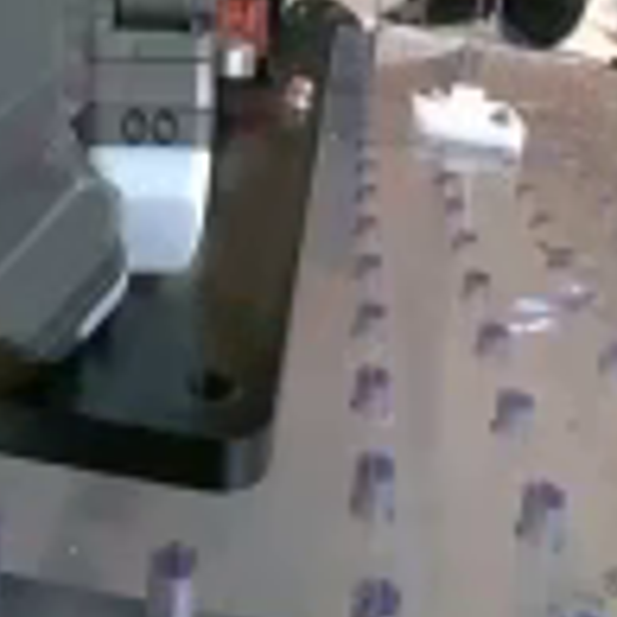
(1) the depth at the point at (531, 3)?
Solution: 109.8 cm
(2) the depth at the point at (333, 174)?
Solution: 25.6 cm
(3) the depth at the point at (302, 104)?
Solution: 29.0 cm
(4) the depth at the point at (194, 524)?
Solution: 11.7 cm
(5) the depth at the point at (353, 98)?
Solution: 35.0 cm
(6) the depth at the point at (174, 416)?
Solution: 12.2 cm
